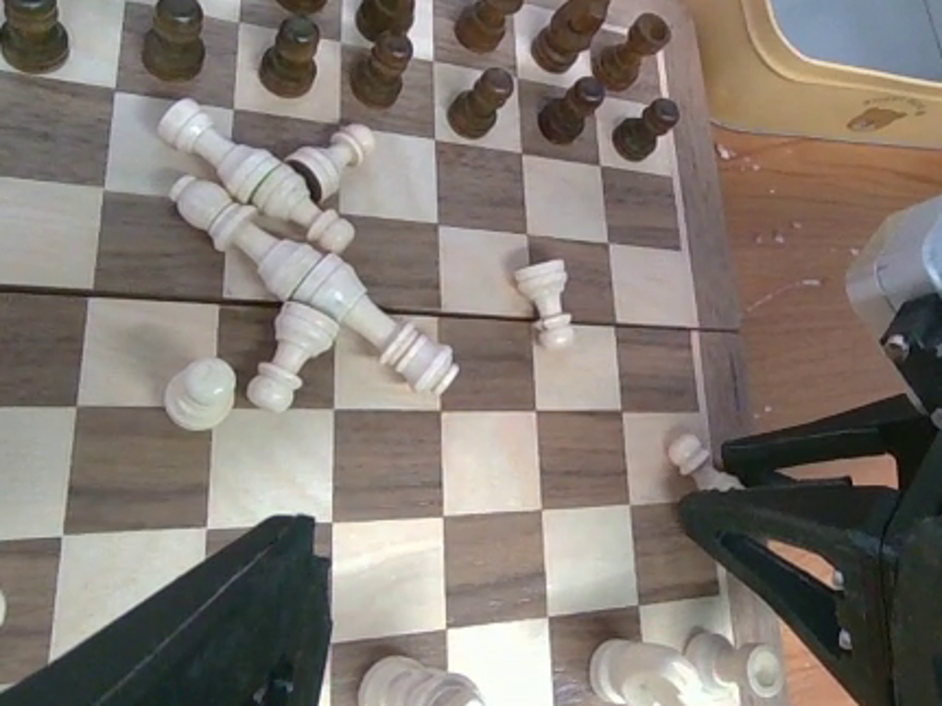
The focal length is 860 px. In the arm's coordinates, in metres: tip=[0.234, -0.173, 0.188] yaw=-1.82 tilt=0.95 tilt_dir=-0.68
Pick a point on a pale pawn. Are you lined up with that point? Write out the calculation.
Pale pawn: pixel (254, 175)
Spot straight below the gripper: (315, 600)
Error right in the image ≈ -0.034 m
Error up in the image ≈ 0.105 m
Image right, in the arm's axes = (cos(yaw), sin(yaw)) = (cos(-1.82), sin(-1.82)) = (-0.247, -0.969)
Image up, in the arm's axes = (-sin(yaw), cos(yaw)) = (0.969, -0.247)
Move = error right × image right + error up × image up = -0.034 × (-0.247, -0.969) + 0.105 × (0.969, -0.247) = (0.110, 0.007) m
Target = tip + move = (0.234, -0.173) + (0.110, 0.007) = (0.344, -0.166) m
Length of the move = √(0.110² + 0.007²) = 0.110 m
Lined up (within 0.02 m)? 0.110 ≥ 0.02, so no
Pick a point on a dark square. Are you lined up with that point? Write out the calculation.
Dark square: pixel (3, 350)
Spot straight below the gripper: (315, 600)
Error right in the image ≈ -0.081 m
Error up in the image ≈ 0.053 m
Image right, in the arm's axes = (cos(yaw), sin(yaw)) = (cos(-1.82), sin(-1.82)) = (-0.247, -0.969)
Image up, in the arm's axes = (-sin(yaw), cos(yaw)) = (0.969, -0.247)
Move = error right × image right + error up × image up = -0.081 × (-0.247, -0.969) + 0.053 × (0.969, -0.247) = (0.071, 0.065) m
Target = tip + move = (0.234, -0.173) + (0.071, 0.065) = (0.305, -0.108) m
Length of the move = √(0.071² + 0.065²) = 0.096 m
Lined up (within 0.02 m)? 0.096 ≥ 0.02, so no
